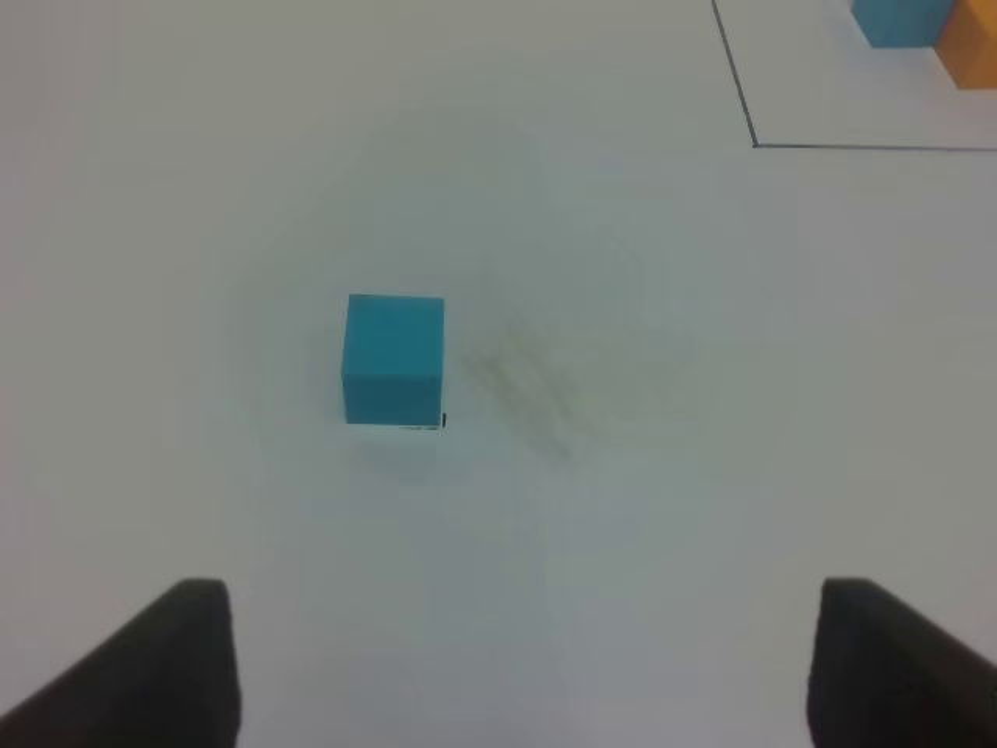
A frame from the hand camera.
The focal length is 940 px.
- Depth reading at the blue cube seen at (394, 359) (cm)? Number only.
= 37.9
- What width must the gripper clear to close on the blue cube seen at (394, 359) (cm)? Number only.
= 4.1
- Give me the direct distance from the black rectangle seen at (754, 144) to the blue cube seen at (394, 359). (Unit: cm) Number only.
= 25.7
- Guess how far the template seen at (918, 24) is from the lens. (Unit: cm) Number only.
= 56.5
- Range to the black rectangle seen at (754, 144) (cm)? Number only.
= 51.8
